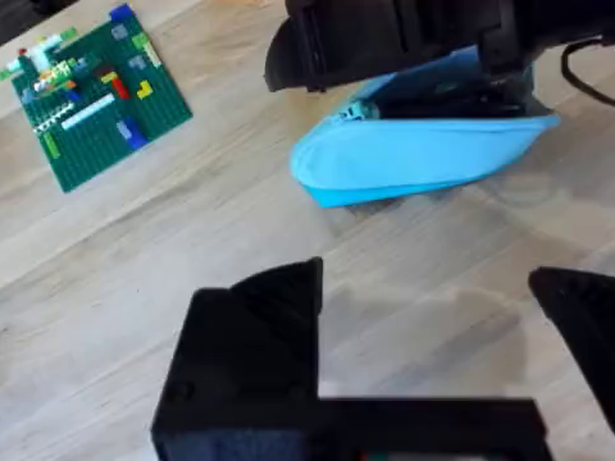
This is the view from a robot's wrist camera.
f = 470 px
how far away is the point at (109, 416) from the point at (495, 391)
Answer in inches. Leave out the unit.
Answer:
14.3
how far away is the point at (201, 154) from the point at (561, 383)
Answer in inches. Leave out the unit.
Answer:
16.2
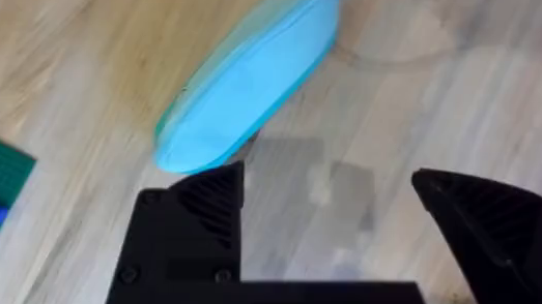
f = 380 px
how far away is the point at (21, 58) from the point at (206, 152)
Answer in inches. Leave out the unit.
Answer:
9.4
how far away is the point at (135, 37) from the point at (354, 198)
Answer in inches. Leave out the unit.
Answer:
11.5
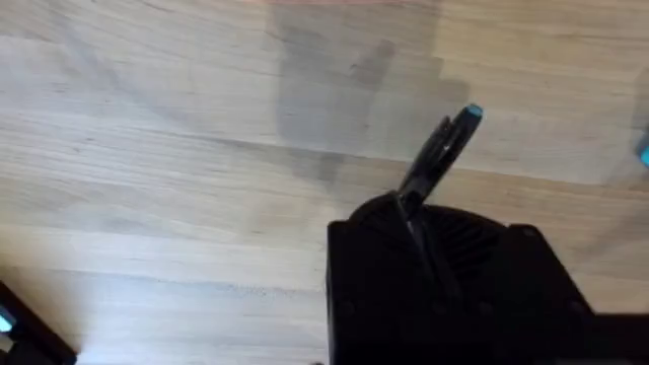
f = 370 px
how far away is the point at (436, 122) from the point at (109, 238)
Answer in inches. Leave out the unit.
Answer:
9.8
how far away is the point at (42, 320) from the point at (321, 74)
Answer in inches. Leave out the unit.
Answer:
12.9
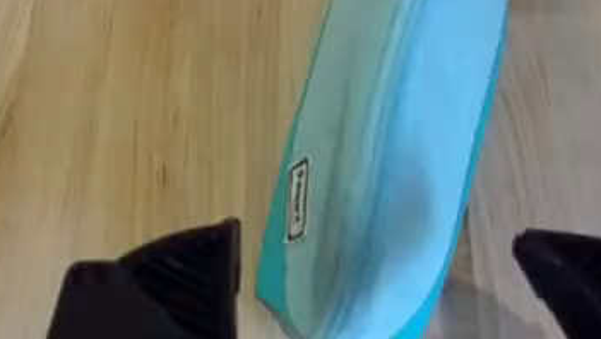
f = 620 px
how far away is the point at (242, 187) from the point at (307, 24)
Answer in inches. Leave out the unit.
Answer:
3.9
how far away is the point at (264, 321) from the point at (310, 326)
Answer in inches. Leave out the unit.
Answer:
2.1
